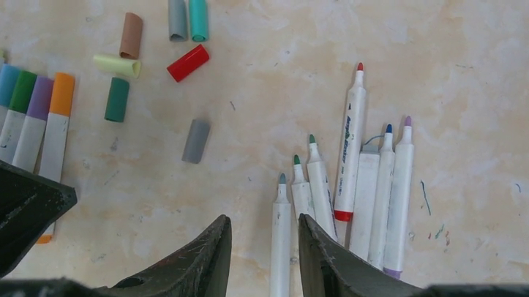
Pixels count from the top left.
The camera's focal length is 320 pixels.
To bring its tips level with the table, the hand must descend 75 mm.
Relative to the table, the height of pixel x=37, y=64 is 0 mm.
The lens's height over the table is 225 mm.
